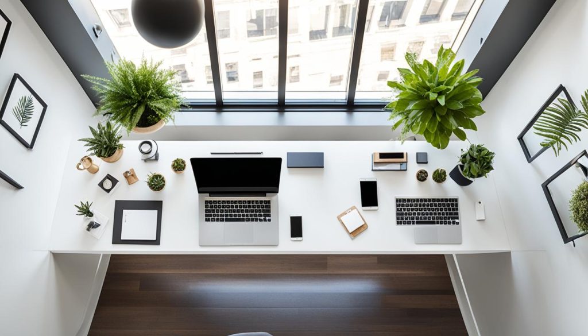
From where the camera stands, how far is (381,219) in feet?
7.29

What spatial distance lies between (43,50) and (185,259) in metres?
1.70

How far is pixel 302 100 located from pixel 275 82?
0.86 ft

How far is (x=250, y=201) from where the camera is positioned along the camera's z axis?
2225 mm

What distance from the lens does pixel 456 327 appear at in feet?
8.92

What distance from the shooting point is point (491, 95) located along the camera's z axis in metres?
2.68

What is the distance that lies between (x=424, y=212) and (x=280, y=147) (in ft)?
3.14

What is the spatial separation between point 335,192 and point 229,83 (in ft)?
4.22

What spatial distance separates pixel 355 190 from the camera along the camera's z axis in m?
2.31

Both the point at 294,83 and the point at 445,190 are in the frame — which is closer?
the point at 445,190

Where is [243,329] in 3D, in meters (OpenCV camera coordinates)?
(-0.36, 1.14, 2.70)

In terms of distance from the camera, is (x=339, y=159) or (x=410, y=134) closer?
(x=339, y=159)

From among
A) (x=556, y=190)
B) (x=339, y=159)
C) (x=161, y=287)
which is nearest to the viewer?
(x=556, y=190)

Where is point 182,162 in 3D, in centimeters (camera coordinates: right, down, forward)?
(-68, -3, 232)

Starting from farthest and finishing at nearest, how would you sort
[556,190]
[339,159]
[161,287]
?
1. [161,287]
2. [339,159]
3. [556,190]

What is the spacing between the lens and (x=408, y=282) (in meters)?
2.88

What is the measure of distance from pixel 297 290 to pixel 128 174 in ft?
4.77

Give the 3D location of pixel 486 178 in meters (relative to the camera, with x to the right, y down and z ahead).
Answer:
(1.16, 0.06, 2.31)

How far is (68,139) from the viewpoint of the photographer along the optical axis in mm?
2480

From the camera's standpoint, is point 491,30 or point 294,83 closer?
point 491,30

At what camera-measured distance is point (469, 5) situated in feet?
8.26

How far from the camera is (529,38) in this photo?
2303mm

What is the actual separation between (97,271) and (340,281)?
179 centimetres
